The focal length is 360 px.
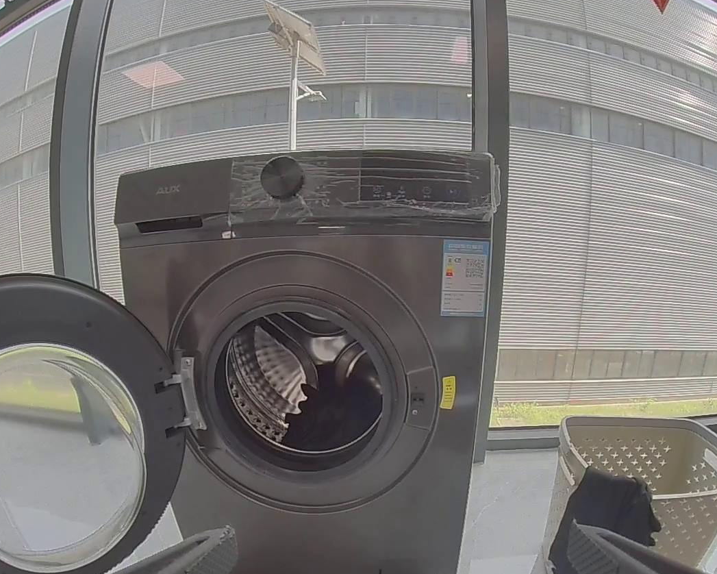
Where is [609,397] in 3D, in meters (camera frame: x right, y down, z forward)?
(0.981, 0.403, 1.143)

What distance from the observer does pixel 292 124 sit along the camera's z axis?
1.116 metres

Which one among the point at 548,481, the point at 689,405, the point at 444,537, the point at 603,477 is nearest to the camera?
the point at 603,477

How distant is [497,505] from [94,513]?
0.954 meters

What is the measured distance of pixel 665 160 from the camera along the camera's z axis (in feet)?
3.302

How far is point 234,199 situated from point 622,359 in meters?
1.382

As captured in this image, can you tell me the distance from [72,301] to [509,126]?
1075mm

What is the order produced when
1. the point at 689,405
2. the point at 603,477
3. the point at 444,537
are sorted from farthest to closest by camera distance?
the point at 689,405 > the point at 444,537 > the point at 603,477

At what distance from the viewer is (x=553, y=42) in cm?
99.5

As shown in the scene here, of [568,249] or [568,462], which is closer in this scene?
[568,462]

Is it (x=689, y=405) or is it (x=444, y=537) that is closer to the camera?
(x=444, y=537)

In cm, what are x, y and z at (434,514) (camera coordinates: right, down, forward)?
(13.1, 40.0, 53.8)

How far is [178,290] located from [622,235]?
4.289 feet

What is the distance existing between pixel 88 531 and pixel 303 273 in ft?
1.606

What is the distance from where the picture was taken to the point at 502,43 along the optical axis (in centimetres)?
92.1

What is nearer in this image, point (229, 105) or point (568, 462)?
point (568, 462)

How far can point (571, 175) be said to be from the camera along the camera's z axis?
41.09 inches

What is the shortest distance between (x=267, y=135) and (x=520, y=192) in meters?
0.832

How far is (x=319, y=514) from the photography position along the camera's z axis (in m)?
0.554

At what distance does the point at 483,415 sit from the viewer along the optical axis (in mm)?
1029

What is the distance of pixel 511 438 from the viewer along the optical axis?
3.679 ft

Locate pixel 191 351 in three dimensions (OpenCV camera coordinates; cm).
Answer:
(-27.5, 9.8, 55.2)

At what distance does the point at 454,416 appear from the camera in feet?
1.695
